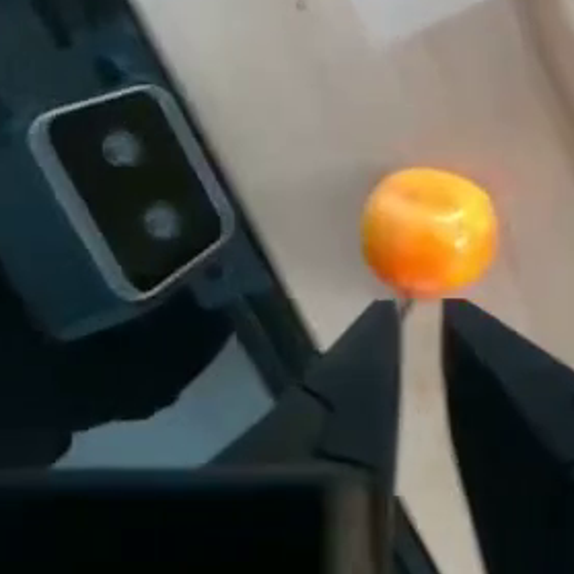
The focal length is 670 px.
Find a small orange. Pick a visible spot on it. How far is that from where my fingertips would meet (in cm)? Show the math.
Where the fingertips would meet: at (429, 322), depth ≈ 10.9 cm
Small orange: at (426, 221), depth ≈ 14.0 cm
Forward = object depth − fingertip depth = 14.0 − 10.9 = 3.1 cm
Right of the fingertips ≈ 0.2 cm
Down from the fingertips ≈ -1.6 cm
Distance = √(forward² + right² + down²) = √(3.1² + 0.2² + (-1.6)²) = 3.5 cm
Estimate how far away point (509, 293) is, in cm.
16.7
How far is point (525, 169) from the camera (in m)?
0.156
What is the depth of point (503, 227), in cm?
16.2
